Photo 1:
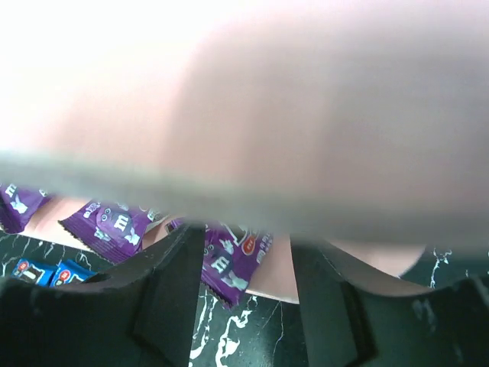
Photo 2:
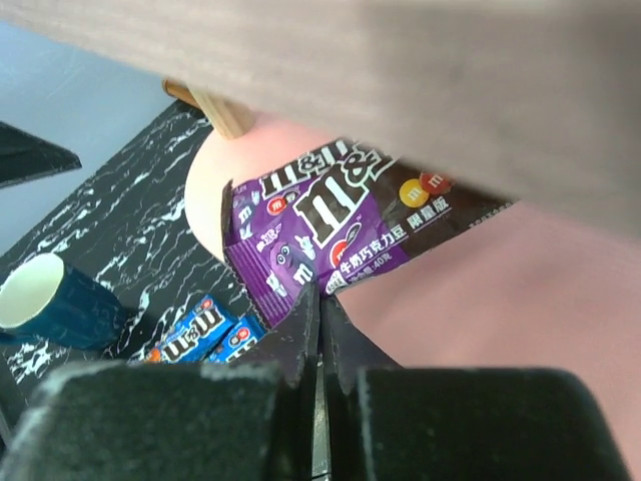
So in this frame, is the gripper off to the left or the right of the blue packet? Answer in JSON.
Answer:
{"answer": "right"}
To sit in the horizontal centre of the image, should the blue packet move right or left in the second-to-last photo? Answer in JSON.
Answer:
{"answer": "right"}
